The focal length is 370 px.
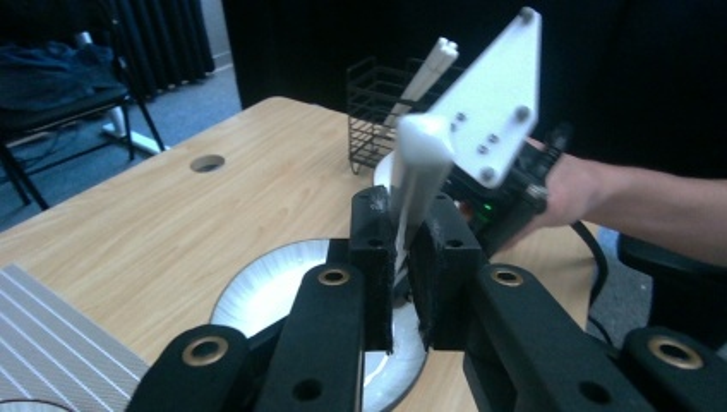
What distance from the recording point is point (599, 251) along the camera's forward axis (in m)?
0.39

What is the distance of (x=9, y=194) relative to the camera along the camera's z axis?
4.803ft

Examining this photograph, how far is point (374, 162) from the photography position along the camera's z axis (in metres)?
0.55

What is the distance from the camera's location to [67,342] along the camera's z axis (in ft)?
1.06

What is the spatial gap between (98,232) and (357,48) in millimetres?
1241

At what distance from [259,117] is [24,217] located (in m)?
1.28

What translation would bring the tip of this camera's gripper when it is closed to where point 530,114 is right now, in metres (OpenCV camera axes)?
(0.071, -0.052, 0.065)

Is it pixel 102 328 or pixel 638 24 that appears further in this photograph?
pixel 638 24

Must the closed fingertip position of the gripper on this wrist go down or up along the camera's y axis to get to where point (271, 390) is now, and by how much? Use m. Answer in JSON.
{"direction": "down", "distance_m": 0.016}

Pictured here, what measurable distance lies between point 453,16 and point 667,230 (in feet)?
3.59

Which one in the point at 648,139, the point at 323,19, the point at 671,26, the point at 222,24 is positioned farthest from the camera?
the point at 222,24

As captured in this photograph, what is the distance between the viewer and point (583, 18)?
1.03 meters

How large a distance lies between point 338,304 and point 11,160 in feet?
4.89

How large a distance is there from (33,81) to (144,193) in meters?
0.97

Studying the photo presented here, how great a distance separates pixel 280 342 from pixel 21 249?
506 millimetres

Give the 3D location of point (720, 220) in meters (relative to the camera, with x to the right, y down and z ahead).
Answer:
(0.301, 0.012, 0.312)

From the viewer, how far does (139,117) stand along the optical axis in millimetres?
2024

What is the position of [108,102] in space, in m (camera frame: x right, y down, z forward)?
(-0.850, -0.349, 1.232)

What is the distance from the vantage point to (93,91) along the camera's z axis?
47.31 inches

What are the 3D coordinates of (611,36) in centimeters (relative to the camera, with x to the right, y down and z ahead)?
(68.5, -47.0, 102.1)

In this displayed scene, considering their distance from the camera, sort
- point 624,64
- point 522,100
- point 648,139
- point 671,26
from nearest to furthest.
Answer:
point 522,100, point 671,26, point 624,64, point 648,139

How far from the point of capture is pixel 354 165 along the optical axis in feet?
1.81

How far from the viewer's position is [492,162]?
0.18 meters

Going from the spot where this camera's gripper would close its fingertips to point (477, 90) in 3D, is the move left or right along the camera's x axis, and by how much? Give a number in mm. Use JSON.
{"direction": "right", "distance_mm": 49}

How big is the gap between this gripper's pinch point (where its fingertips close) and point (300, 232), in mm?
336

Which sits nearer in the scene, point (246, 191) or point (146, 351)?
point (146, 351)

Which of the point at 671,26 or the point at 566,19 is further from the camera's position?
the point at 566,19
